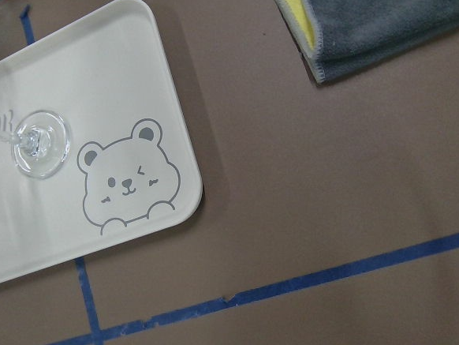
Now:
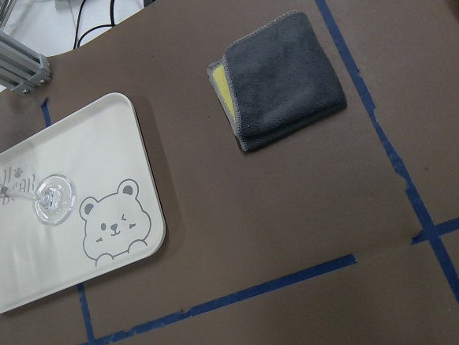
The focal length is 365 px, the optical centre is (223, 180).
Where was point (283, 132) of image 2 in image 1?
[380, 56]
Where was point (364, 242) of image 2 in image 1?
out of view
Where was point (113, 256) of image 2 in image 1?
[125, 223]
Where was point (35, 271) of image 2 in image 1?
[15, 238]
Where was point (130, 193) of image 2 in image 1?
[150, 137]
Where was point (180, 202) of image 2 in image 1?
[222, 152]
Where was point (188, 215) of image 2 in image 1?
[233, 169]
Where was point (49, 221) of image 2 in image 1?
[34, 173]
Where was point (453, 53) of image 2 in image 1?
out of view
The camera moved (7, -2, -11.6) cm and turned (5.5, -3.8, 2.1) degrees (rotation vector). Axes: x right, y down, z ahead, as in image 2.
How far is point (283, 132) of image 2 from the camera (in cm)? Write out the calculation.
Match in image 1: (380, 56)
Lens distortion: small
Without the rotation = (380, 56) rotated by (-5.5, 3.8, -2.1) degrees = (400, 85)
Parallax in x = 400 - 283 = 117 px
Pixels from centre = 400 - 223 = 177 px
Depth = (focal length * move right - pixels from centre * move ahead) / parallax = (365 * 7 - 177 * (-11.6)) / 117 = (2555 - (-2053.2)) / 117 = 4608.2 / 117 = 39.4 cm
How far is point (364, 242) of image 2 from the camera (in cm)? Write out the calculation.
Match in image 1: out of view, so can't triangulate
Estimated depth ~ 35.3 cm
